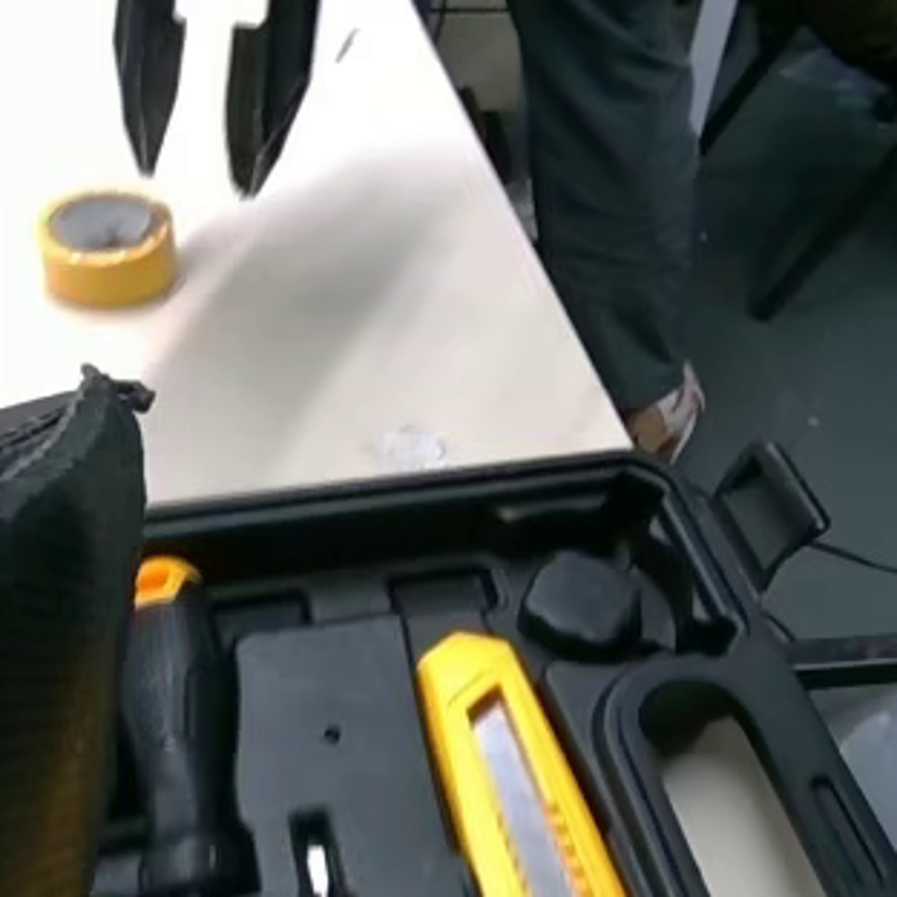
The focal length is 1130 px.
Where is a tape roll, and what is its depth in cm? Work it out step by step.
Location: (107, 242)
Opposite edges: (41, 250), (173, 250)
Size in pixels = 173 - 41 = 132 px
Real size ≈ 4.7 cm
Depth = focal length · real size / size in pixels = 1130 · 4.7 / 132 = 40.2 cm
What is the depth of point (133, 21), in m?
0.367
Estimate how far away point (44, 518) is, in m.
0.071
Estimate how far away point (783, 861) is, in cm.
23.8
